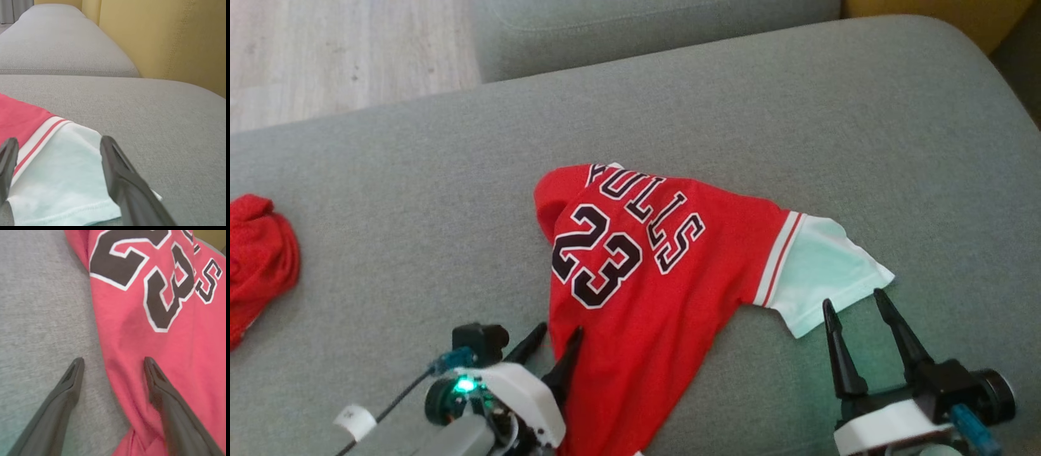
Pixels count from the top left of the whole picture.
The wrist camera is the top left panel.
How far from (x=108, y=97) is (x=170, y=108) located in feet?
0.333

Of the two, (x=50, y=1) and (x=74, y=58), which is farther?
(x=50, y=1)

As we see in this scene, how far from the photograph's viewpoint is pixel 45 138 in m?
0.195

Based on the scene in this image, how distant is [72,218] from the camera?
164mm

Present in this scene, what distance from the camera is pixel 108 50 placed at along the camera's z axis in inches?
30.35

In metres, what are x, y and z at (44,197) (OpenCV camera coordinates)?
(-0.058, 0.075, 0.168)

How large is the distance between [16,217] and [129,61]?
2.119ft

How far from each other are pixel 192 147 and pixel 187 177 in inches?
2.23

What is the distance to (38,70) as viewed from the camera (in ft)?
1.894

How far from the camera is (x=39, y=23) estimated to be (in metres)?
1.065

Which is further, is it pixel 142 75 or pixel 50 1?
pixel 50 1

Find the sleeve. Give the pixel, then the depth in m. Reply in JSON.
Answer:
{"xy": [60, 185], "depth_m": 0.180}

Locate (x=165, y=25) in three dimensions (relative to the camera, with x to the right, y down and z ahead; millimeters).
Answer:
(139, -240, 638)

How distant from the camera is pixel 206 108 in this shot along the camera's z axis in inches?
16.01

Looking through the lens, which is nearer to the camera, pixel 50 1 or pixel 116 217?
pixel 116 217

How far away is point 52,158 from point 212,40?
56.7 cm

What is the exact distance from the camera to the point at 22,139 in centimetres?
18.8

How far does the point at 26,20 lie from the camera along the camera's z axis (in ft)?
3.759

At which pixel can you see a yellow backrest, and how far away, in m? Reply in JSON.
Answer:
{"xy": [189, 18], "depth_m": 0.589}
